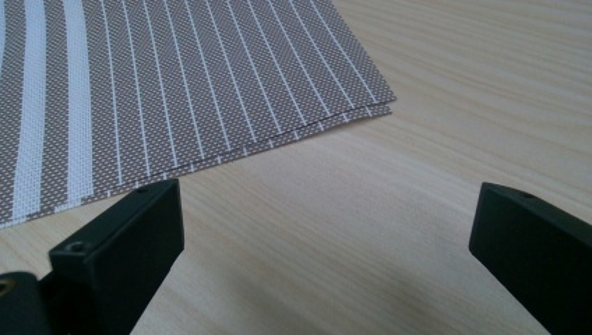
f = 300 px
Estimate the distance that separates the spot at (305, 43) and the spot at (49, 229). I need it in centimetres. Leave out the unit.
15.8

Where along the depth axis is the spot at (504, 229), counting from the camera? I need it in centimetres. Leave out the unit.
7.6

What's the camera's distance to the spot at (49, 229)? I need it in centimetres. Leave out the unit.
13.0

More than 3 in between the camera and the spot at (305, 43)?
yep

